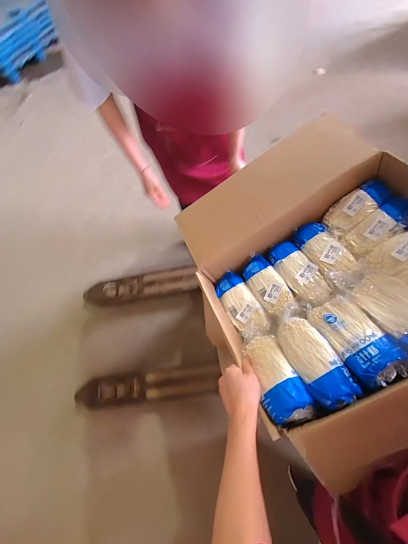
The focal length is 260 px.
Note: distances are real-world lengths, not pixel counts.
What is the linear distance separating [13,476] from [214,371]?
1.188 metres

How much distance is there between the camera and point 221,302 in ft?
2.134

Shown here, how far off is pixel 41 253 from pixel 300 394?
1.738m

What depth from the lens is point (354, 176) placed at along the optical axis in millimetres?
565

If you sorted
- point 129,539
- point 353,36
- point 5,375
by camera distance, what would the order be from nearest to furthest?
1. point 129,539
2. point 5,375
3. point 353,36

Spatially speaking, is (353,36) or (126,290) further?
(353,36)

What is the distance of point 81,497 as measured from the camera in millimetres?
1351

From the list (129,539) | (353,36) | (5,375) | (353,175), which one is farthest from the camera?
(353,36)

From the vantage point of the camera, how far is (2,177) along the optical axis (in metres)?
1.480

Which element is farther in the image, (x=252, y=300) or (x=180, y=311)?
(x=180, y=311)

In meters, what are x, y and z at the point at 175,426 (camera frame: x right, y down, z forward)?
(-0.143, 0.789, 1.311)

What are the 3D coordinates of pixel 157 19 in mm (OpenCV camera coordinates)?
(-115, -620, 632)

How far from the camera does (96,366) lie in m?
1.678

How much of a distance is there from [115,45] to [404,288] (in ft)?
3.416

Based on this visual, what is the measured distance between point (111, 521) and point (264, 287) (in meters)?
1.520

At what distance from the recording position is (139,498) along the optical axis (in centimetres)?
133.4

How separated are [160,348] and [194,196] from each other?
911 mm

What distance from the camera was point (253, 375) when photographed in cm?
45.4

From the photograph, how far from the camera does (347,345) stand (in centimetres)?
42.9

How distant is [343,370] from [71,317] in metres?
1.698

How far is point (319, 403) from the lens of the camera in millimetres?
420

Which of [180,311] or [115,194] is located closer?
[180,311]

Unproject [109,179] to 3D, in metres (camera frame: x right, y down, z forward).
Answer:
(-0.650, -0.642, 1.778)
